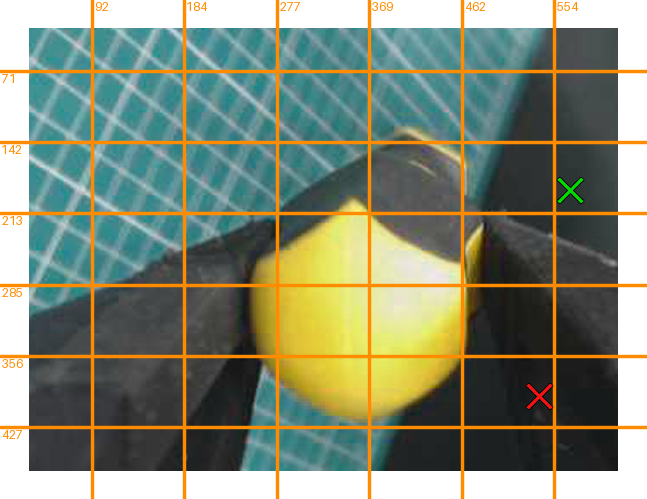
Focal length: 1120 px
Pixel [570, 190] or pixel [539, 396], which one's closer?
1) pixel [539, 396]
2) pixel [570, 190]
1) pixel [539, 396]
